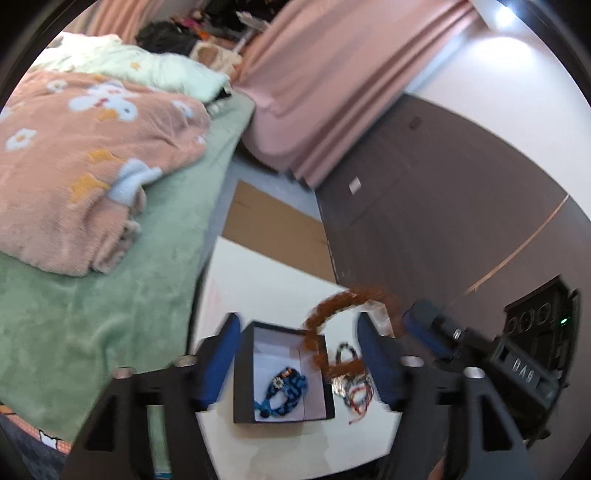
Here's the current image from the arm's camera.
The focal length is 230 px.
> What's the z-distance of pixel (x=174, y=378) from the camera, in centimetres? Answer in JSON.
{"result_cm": 6.5}
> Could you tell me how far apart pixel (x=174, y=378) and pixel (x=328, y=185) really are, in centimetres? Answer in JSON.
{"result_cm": 182.9}
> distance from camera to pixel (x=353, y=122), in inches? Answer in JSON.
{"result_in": 55.4}
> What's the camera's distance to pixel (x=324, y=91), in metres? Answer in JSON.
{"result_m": 1.203}
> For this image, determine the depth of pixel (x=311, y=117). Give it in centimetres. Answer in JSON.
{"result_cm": 132.0}
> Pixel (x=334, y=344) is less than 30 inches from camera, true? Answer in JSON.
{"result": true}
